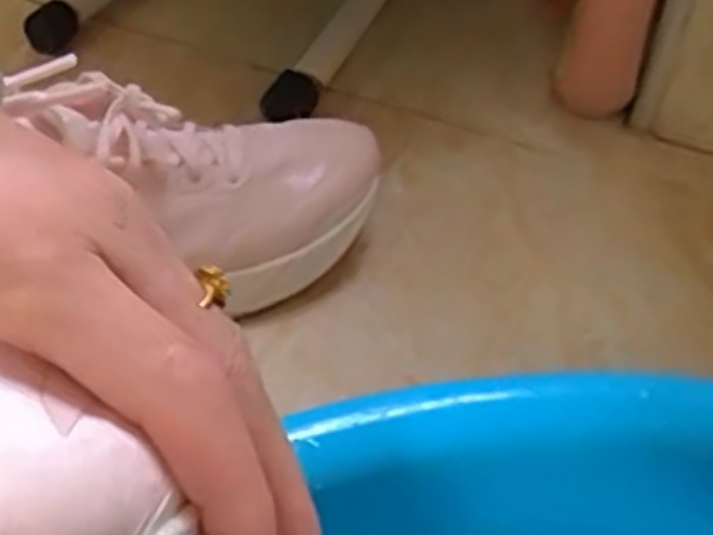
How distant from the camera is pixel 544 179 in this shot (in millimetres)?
635

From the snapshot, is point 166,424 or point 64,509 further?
point 166,424

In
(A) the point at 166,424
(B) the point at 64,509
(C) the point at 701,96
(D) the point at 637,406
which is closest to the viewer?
(B) the point at 64,509

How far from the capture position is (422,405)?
0.954 ft

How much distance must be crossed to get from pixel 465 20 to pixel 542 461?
1.762 feet

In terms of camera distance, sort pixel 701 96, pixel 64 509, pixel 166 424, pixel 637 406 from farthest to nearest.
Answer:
pixel 701 96, pixel 637 406, pixel 166 424, pixel 64 509

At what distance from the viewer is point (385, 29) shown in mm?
774

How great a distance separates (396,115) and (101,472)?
529 millimetres

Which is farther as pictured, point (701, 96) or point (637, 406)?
point (701, 96)

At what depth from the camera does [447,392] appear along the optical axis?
29.3cm

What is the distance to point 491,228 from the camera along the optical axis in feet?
1.97

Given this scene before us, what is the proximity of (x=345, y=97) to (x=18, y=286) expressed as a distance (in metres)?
0.53

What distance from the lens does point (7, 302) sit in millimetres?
178

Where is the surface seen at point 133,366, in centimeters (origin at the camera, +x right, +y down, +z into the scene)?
(-4.1, 1.8, 18.1)

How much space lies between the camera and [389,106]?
678mm

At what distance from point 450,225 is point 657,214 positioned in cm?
12.4

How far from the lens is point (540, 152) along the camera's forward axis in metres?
0.65

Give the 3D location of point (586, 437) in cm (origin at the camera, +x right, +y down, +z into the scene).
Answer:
(6.5, 4.8, 29.5)

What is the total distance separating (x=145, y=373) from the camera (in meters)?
0.18

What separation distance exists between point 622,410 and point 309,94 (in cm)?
40.5

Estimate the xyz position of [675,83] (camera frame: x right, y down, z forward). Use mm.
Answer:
(194, -113, 628)

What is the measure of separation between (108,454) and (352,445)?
0.12 m
